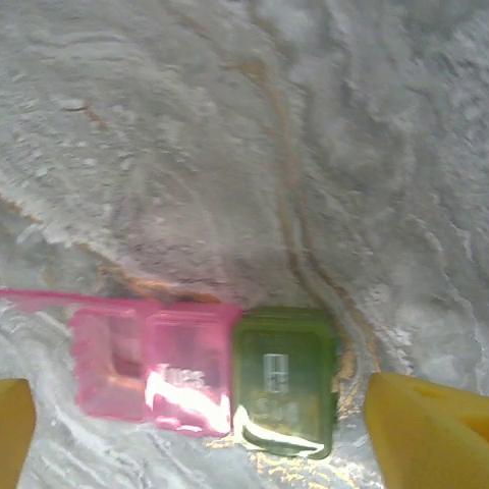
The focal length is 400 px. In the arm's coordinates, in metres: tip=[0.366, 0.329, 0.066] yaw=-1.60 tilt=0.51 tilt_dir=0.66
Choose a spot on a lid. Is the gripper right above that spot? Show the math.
Lid: pixel (282, 345)
Going straight down, the gripper lands at: (229, 358)
Gap right in the image ≈ 0.016 m
Gap up in the image ≈ 0.004 m
Image right, in the arm's axes = (cos(yaw), sin(yaw)) = (cos(-1.60), sin(-1.60)) = (-0.029, -1.000)
Image up, in the arm's axes = (-sin(yaw), cos(yaw)) = (1.000, -0.029)
Move = gap right · image right + gap up · image up = 0.016 · (-0.029, -1.000) + 0.004 · (1.000, -0.029) = (0.004, -0.016) m
Goal = tip + move = (0.366, 0.329) + (0.004, -0.016) = (0.370, 0.313) m
Length of the move = √(0.004² + (-0.016)²) = 0.016 m
Lined up (within 0.02 m)? 0.016 < 0.02, so yes
